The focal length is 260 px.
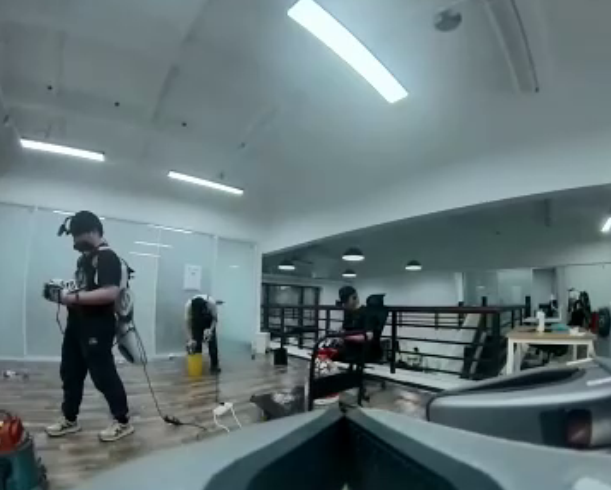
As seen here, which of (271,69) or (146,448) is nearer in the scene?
(146,448)

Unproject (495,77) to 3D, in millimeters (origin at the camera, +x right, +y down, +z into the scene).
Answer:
(2034, -1974, 2246)

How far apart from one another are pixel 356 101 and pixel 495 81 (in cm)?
171.2

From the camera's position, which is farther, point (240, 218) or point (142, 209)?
point (240, 218)

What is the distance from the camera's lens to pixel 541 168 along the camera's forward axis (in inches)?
76.81

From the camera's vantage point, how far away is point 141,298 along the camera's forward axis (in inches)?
162.21

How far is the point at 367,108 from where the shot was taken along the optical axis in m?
3.31

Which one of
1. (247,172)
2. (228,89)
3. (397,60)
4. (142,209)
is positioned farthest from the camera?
(247,172)

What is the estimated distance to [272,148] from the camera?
4.51 m

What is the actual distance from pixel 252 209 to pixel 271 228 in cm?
61.1

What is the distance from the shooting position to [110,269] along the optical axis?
1612 mm

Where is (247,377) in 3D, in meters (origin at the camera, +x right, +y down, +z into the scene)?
(-0.812, 1.734, 3.159)

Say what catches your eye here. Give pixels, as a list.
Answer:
- vacuum cleaner (5, 460)

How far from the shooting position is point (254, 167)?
505.5 centimetres

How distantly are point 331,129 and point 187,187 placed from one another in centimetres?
297.9

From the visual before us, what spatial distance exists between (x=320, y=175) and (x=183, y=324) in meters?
3.67

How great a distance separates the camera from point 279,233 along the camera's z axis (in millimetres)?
5460

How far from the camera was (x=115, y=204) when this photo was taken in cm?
414.4
